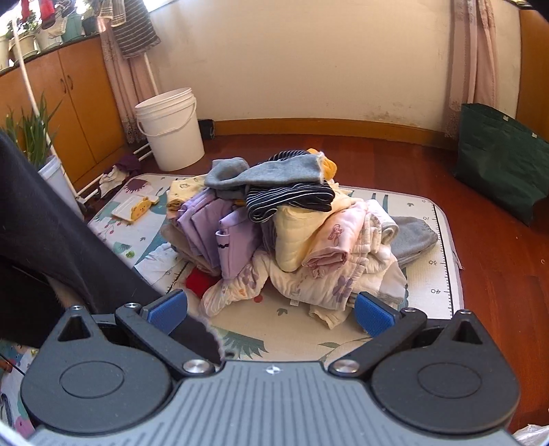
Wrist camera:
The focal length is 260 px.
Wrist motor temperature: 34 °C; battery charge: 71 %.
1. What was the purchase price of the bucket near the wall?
The photo cannot show its price.
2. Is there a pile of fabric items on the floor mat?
Yes, a pile of fabric items is lying on the mat.
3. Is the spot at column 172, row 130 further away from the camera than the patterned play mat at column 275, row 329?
yes
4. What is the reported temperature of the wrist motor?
The wrist motor temperature is reported as 34 °C.
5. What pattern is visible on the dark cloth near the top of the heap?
The dark cloth has light stripes.
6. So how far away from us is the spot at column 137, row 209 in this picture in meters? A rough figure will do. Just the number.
0.96
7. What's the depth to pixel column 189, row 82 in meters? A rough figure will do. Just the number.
1.39
